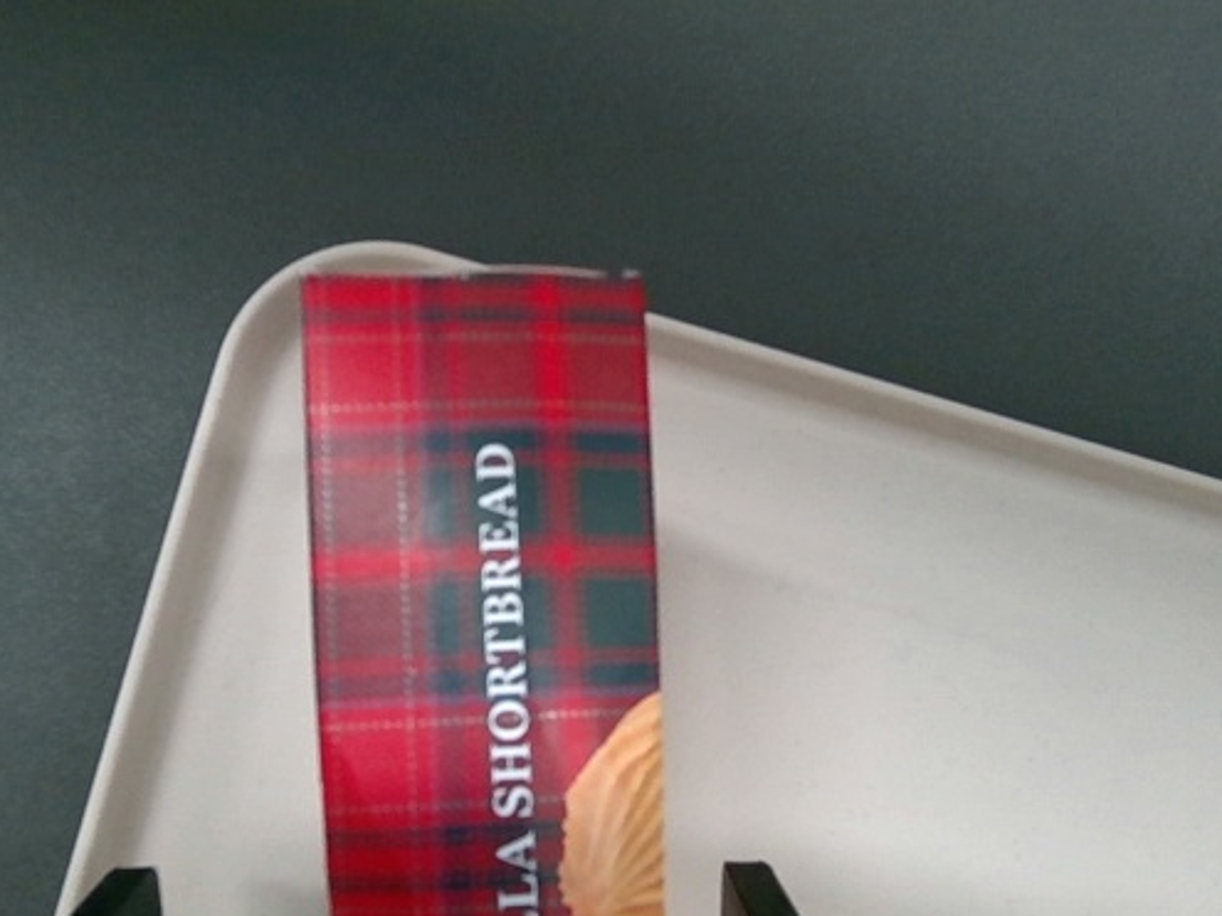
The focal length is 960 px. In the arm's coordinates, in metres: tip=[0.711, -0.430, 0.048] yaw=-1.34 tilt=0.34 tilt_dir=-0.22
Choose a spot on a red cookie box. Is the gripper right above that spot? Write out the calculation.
Red cookie box: at (480, 702)
Where the gripper would land: (434, 870)
Offset right in the image ~ 0.002 m
Offset up in the image ~ 0.028 m
Image right, in the arm's axes = (cos(yaw), sin(yaw)) = (cos(-1.34), sin(-1.34)) = (0.229, -0.973)
Image up, in the arm's axes = (-sin(yaw), cos(yaw)) = (0.973, 0.229)
Move = offset right * image right + offset up * image up = 0.002 * (0.229, -0.973) + 0.028 * (0.973, 0.229) = (0.028, 0.004) m
Goal = tip + move = (0.711, -0.430) + (0.028, 0.004) = (0.739, -0.426) m
Distance to move = sqrt(0.028**2 + 0.004**2) = 0.028 m
Lined up (within 0.02 m)? 0.028 >= 0.02, so no
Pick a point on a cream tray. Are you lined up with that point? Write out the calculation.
Cream tray: at (944, 653)
Where the gripper would land: (434, 870)
Offset right in the image ~ 0.123 m
Offset up in the image ~ 0.038 m
Image right, in the arm's axes = (cos(yaw), sin(yaw)) = (cos(-1.34), sin(-1.34)) = (0.229, -0.973)
Image up, in the arm's axes = (-sin(yaw), cos(yaw)) = (0.973, 0.229)
Move = offset right * image right + offset up * image up = 0.123 * (0.229, -0.973) + 0.038 * (0.973, 0.229) = (0.065, -0.111) m
Goal = tip + move = (0.711, -0.430) + (0.065, -0.111) = (0.776, -0.541) m
Distance to move = sqrt(0.065**2 + (-0.111)**2) = 0.129 m
Lined up (within 0.02 m)? 0.129 >= 0.02, so no
